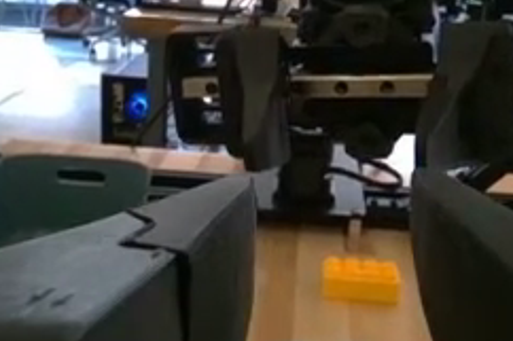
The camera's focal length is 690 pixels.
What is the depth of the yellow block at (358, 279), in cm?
59.0
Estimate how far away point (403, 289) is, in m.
0.598
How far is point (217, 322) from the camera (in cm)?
7.5
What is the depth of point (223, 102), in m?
0.304
